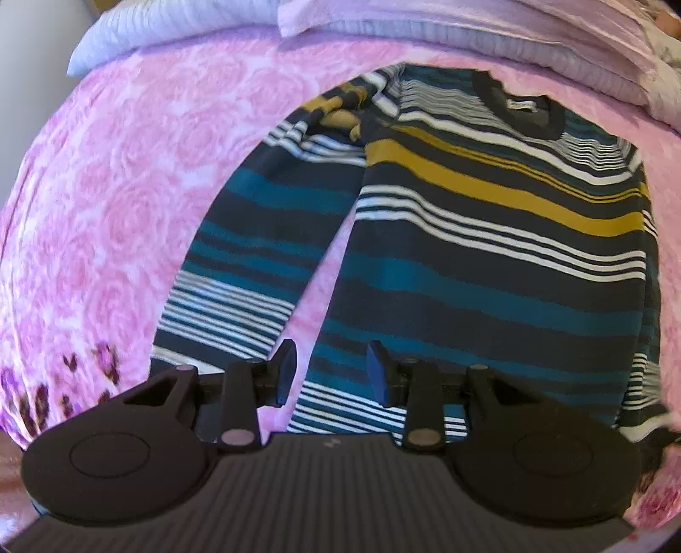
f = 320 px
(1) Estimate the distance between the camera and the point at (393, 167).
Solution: around 33.4 cm
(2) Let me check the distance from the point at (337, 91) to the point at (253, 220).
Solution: around 21.0 cm
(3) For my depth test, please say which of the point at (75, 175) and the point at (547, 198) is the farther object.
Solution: the point at (75, 175)
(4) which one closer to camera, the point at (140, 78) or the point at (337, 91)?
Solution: the point at (337, 91)
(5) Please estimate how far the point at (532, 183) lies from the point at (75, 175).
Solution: around 72.5 cm
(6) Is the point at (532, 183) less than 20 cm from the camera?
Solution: no
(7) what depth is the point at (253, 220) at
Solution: around 33.9 cm
